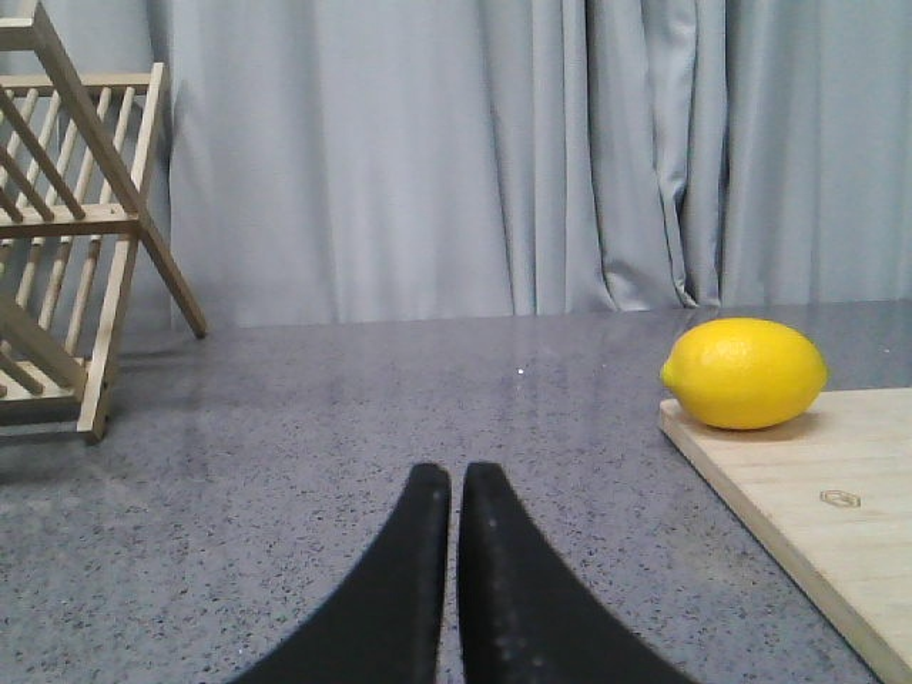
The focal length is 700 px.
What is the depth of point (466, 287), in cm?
77.6
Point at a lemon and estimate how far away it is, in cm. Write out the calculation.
Location: (743, 374)
Endpoints: (743, 318), (743, 428)
Apparent size = 428 − 318 = 110 px
Physical size ≈ 6.2 cm
Depth = focal length × physical size ÷ apparent size = 700 × 6.2 ÷ 110 = 39.5 cm
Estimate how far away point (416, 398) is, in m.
0.54
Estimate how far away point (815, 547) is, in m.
0.29
